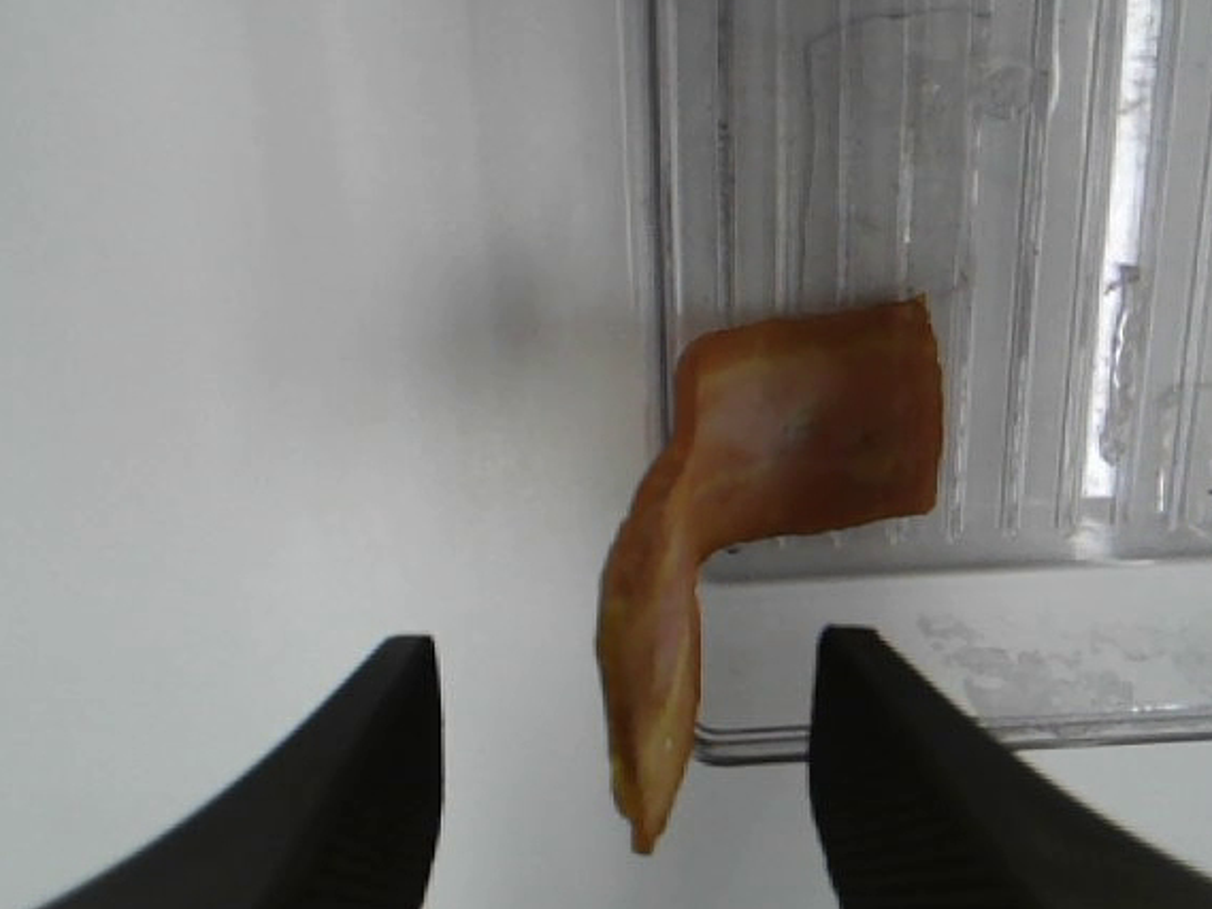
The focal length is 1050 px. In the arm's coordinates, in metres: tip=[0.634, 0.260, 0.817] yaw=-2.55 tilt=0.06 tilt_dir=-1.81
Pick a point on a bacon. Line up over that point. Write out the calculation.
Bacon: at (765, 477)
Spot straight below the gripper: (621, 703)
Offset right in the picture ≈ 0.032 m
Offset up in the picture ≈ -0.003 m
Picture right, in the arm's axes = (cos(yaw), sin(yaw)) = (cos(-2.55), sin(-2.55)) = (-0.830, -0.558)
Picture up, in the arm's axes = (-sin(yaw), cos(yaw)) = (0.558, -0.830)
Move = offset right · picture right + offset up · picture up = 0.032 · (-0.830, -0.558) + (-0.003) · (0.558, -0.830) = (-0.028, -0.015) m
Goal = tip + move = (0.634, 0.260) + (-0.028, -0.015) = (0.606, 0.245) m
Distance to move = √((-0.028)² + (-0.015)²) = 0.032 m
Lined up to begin with (within 0.02 m)? 0.032 ≥ 0.02, so no
